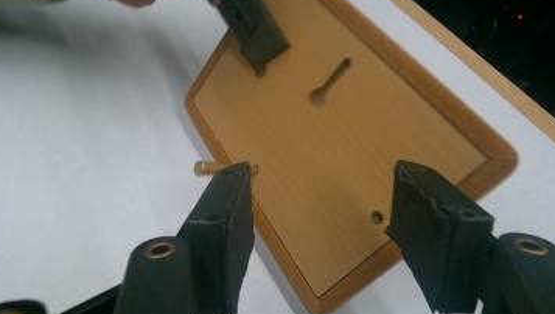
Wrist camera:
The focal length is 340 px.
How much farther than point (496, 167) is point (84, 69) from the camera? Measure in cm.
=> 12.9
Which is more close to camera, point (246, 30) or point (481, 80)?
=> point (246, 30)
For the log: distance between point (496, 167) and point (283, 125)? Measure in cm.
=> 10.8
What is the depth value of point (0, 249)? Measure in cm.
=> 17.1
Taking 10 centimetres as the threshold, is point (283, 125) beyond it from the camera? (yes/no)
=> Yes
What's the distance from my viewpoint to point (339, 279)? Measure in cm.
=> 16.9
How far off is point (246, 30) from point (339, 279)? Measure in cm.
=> 14.2
